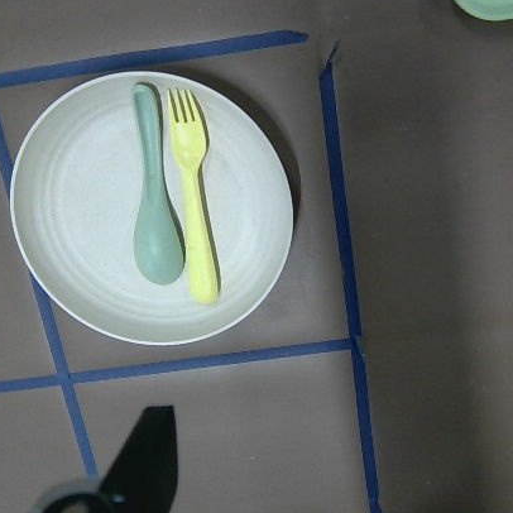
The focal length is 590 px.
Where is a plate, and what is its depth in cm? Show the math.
Pixel: (76, 187)
Endpoints: (10, 208), (292, 208)
Size in the image = 292 − 10 = 282 px
Physical size ≈ 20.1 cm
Depth = focal length × physical size / size in the image = 590 × 20.1 / 282 = 42.1 cm
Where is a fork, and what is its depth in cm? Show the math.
Pixel: (187, 130)
Endpoints: (184, 90), (205, 304)
Size in the image = √((205 − 184)² + (304 − 90)²) = 215 px
Physical size ≈ 15.9 cm
Depth = focal length × physical size / size in the image = 590 × 15.9 / 215 = 43.6 cm
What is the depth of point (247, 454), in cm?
50.1
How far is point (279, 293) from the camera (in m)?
0.463
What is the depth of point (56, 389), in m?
0.485
